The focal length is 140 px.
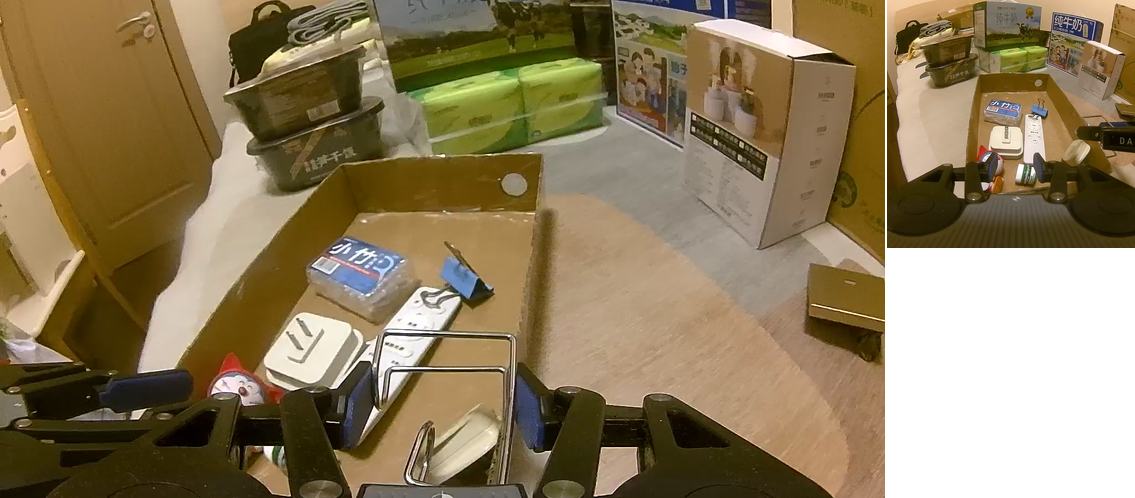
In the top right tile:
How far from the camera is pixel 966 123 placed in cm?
33.6

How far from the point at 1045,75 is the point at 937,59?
0.365 m

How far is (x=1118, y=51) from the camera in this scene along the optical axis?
34.4 cm

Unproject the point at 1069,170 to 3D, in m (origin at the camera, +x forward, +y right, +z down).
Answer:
(0.092, 0.042, 0.033)

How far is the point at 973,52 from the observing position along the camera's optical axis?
1.789ft

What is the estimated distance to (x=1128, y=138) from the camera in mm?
97

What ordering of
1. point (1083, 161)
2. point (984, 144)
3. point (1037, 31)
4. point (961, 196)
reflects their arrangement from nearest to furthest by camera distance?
point (961, 196)
point (1083, 161)
point (984, 144)
point (1037, 31)

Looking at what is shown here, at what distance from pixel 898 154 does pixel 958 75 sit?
34.2 centimetres

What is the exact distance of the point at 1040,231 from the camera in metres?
0.040

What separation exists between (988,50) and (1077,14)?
101.6 cm

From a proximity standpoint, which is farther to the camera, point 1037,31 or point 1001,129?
point 1037,31

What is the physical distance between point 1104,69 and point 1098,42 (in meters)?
0.184

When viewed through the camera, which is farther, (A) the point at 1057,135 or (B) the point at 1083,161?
(A) the point at 1057,135

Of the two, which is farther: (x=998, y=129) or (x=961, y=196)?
(x=998, y=129)

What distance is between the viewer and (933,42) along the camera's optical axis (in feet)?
1.214

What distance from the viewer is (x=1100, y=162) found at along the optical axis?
20.1cm

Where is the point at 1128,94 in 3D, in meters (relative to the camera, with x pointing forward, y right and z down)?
(0.440, 0.493, -0.121)

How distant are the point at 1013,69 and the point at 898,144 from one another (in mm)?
466

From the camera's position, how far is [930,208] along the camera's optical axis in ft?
0.155

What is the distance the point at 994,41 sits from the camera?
18.39 inches

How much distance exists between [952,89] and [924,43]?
694mm

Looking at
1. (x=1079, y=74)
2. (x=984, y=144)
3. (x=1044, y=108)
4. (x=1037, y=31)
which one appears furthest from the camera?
(x=1037, y=31)

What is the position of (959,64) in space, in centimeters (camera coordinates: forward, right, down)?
(44.4, -18.2, -20.8)
